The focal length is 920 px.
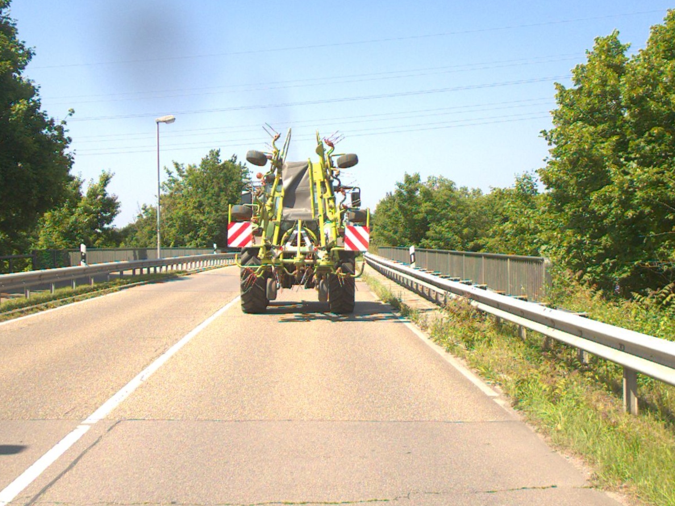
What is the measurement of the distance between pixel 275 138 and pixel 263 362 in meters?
6.68

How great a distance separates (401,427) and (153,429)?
191cm

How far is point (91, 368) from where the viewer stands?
10.1 metres

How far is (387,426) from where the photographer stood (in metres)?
7.20

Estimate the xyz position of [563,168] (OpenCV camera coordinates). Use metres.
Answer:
(4.41, -1.56, 17.99)

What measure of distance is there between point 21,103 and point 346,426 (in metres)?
24.2

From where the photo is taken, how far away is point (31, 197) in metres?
32.8

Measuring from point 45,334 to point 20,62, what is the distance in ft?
62.6

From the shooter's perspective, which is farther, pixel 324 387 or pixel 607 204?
pixel 607 204

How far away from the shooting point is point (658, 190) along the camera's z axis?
1682 cm

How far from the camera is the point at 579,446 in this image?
658 centimetres

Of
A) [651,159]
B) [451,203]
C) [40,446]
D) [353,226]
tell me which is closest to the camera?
[40,446]

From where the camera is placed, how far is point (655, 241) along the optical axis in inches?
686

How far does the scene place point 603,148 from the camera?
1755cm

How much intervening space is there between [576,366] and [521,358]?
1.82 metres

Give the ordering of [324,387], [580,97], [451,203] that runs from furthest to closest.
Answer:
[451,203]
[580,97]
[324,387]

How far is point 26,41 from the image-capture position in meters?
31.8

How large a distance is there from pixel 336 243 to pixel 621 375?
820 centimetres

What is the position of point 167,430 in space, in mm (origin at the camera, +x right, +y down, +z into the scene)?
(-1303, 1295, 7008)

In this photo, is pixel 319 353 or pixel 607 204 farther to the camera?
pixel 607 204

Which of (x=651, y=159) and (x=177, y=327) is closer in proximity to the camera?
(x=177, y=327)

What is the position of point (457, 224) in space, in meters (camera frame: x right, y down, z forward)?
(7.67, -1.75, 58.82)

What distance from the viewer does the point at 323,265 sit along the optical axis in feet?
53.8
